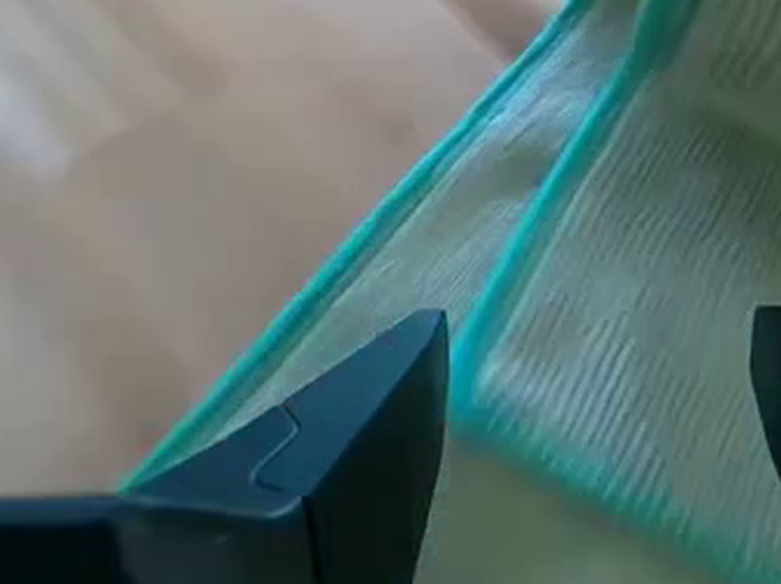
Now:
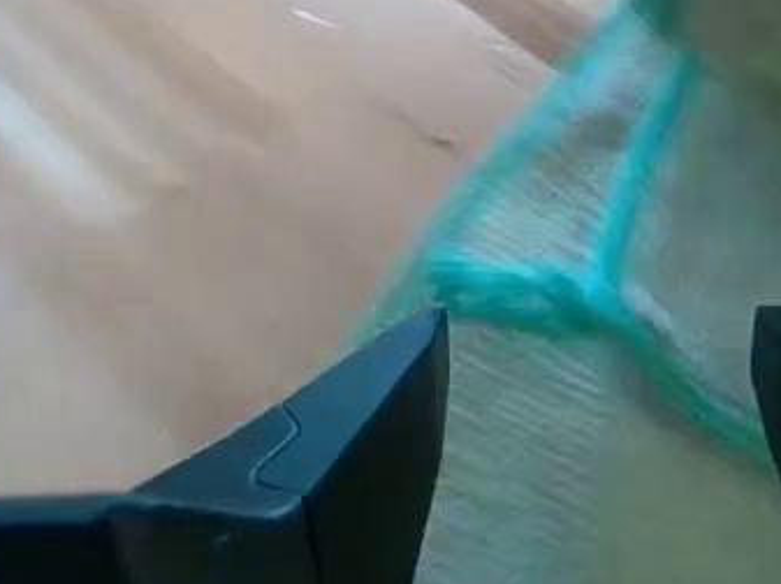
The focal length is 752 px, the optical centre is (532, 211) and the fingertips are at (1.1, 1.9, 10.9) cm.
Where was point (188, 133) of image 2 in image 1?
[139, 86]
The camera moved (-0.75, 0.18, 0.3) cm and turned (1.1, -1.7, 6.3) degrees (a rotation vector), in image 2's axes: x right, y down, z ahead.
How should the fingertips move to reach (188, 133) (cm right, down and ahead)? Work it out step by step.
In image 1: (139, 86)
Lens distortion: small, but the shift is too small to rely on once the turn is undone
Estimated depth: about 14.0 cm
Right of the camera = (x - centre x) * depth / focal length = (188 - 532) * 14.0 / 752 = -6.4 cm
Down from the camera = (y - centre y) * depth / focal length = (133 - 211) * 14.0 / 752 = -1.5 cm
Offset = (right, down, depth) - fingertips = (-6.4, -1.5, 14.0) - (1.1, 1.9, 10.9) = (-7.5, -3.4, 3.1) cm
Between the fingers? no
